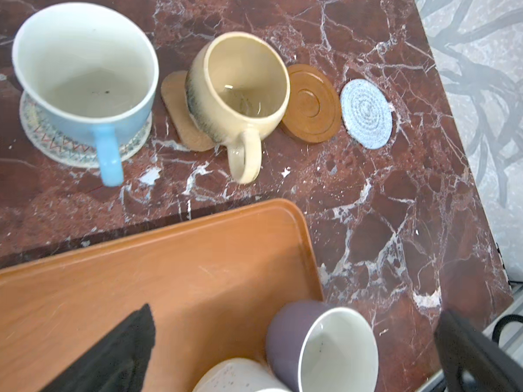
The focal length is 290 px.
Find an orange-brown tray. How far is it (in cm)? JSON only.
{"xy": [215, 270], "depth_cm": 30.9}
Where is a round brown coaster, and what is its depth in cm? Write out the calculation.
Position in the image: (311, 122)
Endpoints: (309, 142), (317, 70)
Span in the image = √((317 − 309)² + (142 − 70)²) = 72 px
True span ≈ 10.6 cm
Distance = focal length × true span ÷ span in the image = 290 × 10.6 ÷ 72 = 42.7 cm
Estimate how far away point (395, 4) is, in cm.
58.4
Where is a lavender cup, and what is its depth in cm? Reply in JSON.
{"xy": [322, 357], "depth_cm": 32.7}
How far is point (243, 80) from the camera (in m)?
0.35
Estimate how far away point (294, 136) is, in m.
0.39
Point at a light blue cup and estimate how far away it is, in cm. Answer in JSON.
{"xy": [82, 53], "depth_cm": 24.2}
